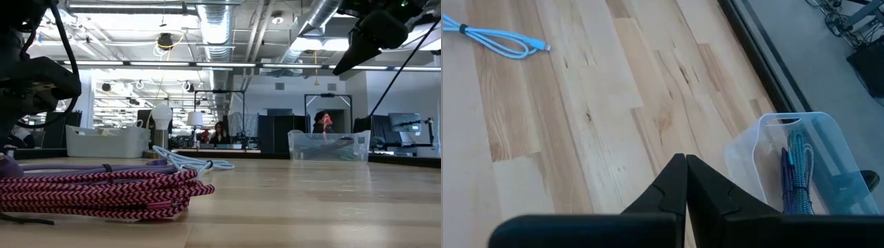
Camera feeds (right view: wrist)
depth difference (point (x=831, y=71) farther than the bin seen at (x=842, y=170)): 73.2 inches
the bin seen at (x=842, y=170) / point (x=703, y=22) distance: 12.5 inches
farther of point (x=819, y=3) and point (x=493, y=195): point (x=819, y=3)
